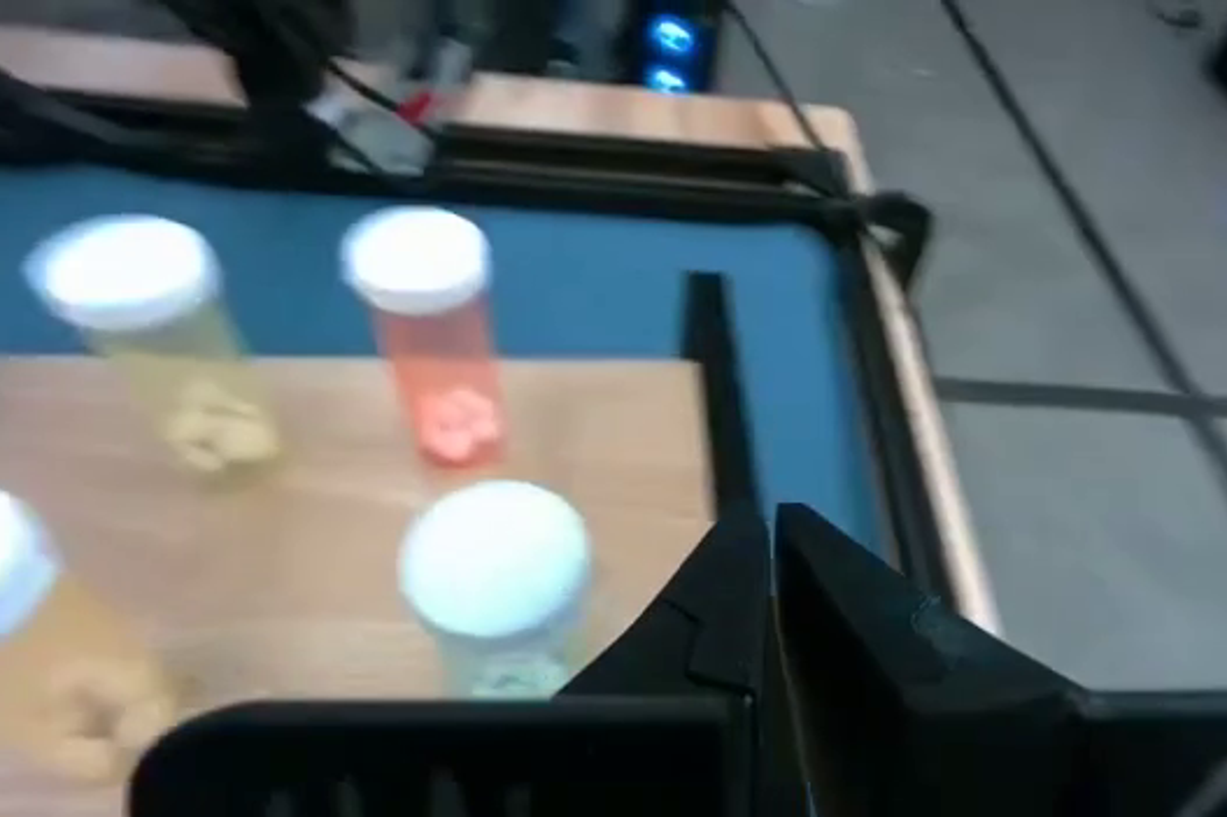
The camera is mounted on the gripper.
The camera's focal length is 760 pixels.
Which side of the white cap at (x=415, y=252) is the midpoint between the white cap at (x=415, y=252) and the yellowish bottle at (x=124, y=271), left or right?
Left

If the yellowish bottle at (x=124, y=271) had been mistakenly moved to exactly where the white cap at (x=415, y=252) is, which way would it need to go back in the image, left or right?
Left

